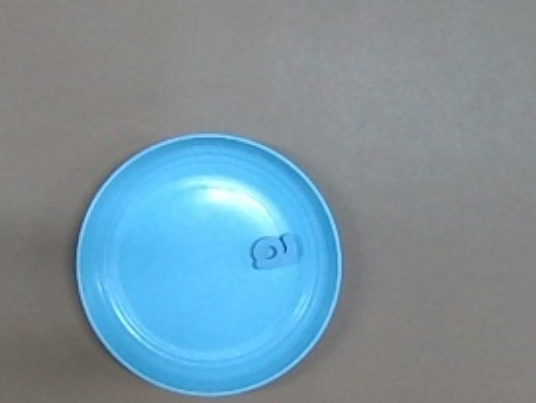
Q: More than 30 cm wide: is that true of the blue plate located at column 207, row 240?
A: No.
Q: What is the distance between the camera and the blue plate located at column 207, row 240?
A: 58.1 cm.
